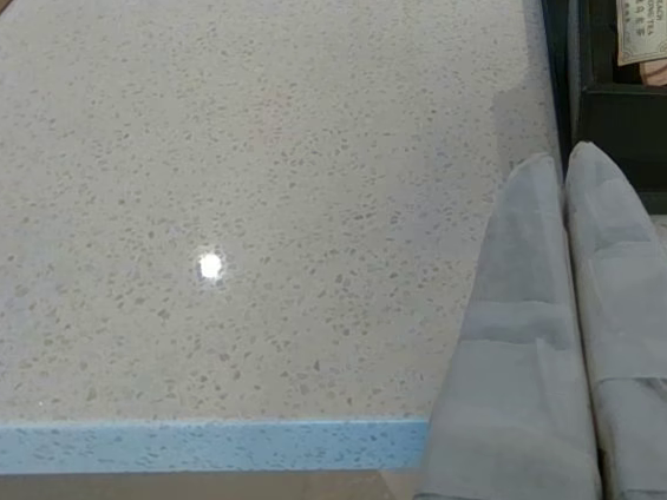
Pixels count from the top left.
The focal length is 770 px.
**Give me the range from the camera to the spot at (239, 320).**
Maybe 34.5 centimeters.

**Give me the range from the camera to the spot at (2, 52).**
Maybe 52.1 centimeters.

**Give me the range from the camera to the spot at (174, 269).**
Maybe 37.1 centimeters.

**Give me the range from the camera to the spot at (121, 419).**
Maybe 32.0 centimeters.

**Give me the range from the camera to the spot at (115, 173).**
Maybe 42.4 centimeters.

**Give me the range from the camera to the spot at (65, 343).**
Maybe 35.0 centimeters.

